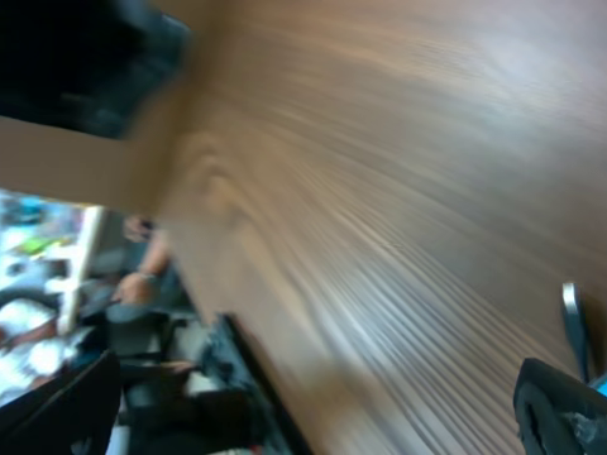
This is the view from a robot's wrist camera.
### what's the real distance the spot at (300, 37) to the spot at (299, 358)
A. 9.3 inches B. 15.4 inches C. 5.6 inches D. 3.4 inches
B

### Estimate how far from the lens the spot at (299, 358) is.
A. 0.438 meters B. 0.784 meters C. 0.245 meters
A

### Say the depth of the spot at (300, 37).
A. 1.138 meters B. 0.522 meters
B

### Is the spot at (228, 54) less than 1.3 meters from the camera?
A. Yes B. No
A

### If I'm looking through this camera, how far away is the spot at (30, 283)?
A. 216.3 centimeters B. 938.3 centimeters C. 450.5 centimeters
A

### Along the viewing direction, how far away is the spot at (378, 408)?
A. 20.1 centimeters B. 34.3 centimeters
B

